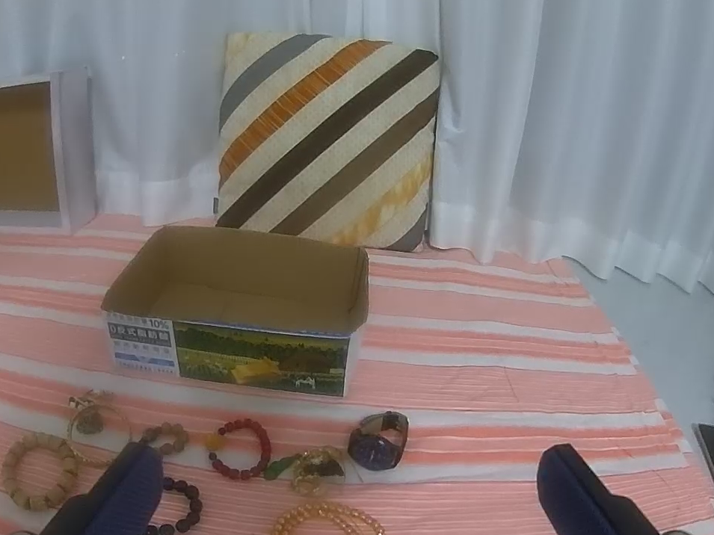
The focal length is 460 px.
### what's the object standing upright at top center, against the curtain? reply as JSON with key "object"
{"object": "cushion with diagonal stripes"}

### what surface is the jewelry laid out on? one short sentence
It's laid out on a pink, orange and white striped cloth.

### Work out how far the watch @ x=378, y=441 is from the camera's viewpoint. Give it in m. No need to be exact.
0.40

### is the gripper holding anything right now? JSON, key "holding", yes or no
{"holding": "no"}

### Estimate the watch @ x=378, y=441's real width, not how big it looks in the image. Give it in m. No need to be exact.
0.05

